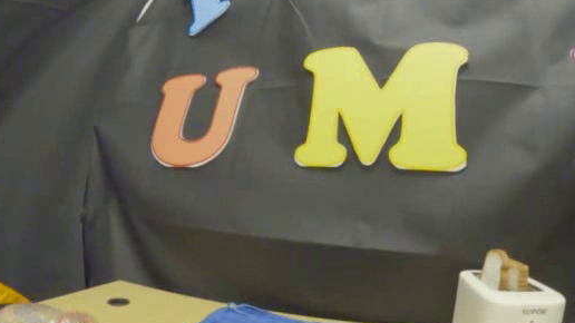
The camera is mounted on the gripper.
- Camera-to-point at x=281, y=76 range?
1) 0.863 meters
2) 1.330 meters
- 1) 0.863 meters
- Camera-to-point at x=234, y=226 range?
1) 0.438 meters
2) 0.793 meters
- 2) 0.793 meters
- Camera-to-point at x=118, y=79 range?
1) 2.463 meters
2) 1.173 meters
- 2) 1.173 meters
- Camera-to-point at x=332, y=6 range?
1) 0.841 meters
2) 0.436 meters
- 1) 0.841 meters
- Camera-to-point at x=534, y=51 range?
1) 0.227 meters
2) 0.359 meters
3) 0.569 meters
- 3) 0.569 meters
